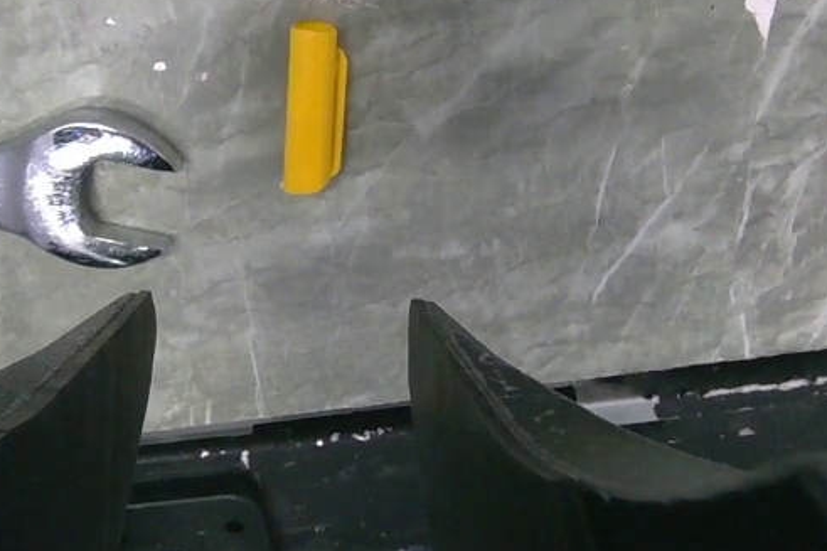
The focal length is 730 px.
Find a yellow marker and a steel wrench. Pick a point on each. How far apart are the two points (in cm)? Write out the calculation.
Yellow marker: pixel (314, 59), depth: about 17.0 cm
Steel wrench: pixel (10, 186), depth: about 18.7 cm
Offset across the image: about 8.3 cm
Depth offset = 18.7 - 17.0 = 1.7 cm
Total distance = sqrt(offset across the image^2 + depth offset^2) = sqrt(8.3^2 + 1.7^2) = 8.5 cm
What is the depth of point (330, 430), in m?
0.237
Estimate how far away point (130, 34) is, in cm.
17.6
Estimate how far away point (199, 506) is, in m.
0.243
